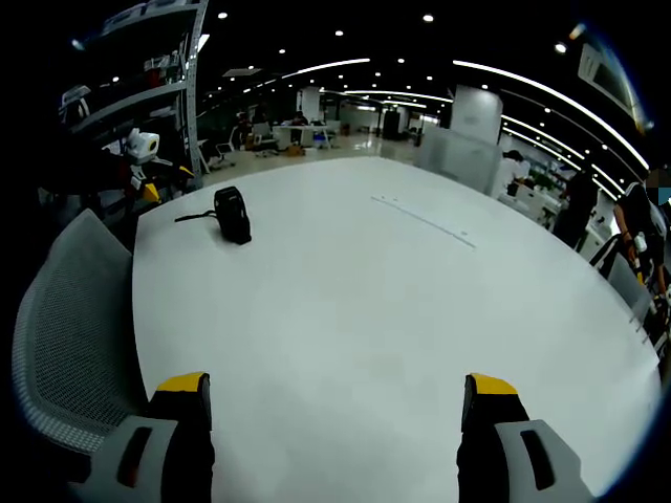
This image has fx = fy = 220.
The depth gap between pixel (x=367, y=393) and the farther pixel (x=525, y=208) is 64.0 inches.
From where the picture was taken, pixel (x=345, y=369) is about 8.1 inches away.
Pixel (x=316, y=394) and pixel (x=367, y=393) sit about 1.9 inches from each other.
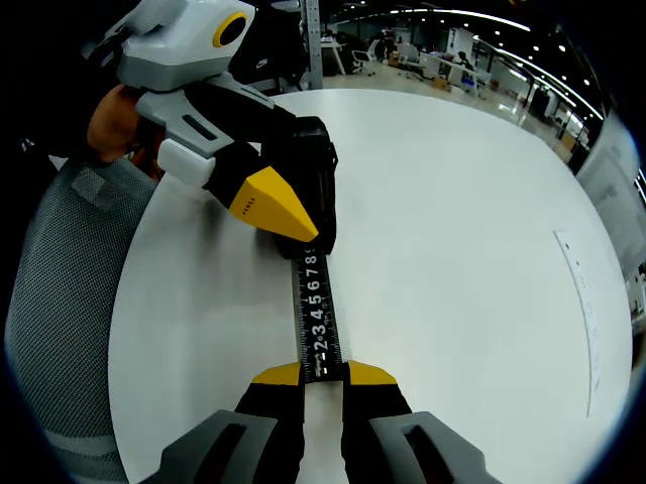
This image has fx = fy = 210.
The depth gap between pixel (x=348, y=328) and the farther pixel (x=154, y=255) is 1.4 inches.
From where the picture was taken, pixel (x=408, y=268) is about 6.2 inches away.
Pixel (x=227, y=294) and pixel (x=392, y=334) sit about 4.9 inches from each other.
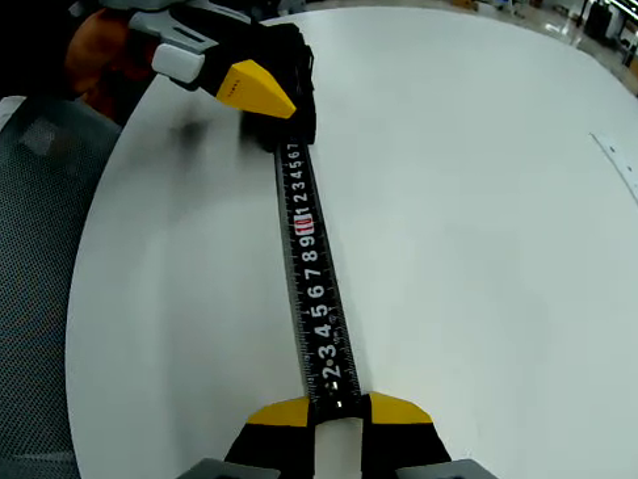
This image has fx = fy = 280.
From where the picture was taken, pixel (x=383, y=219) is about 6.5 inches away.
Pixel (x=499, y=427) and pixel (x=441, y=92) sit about 11.0 inches from each other.
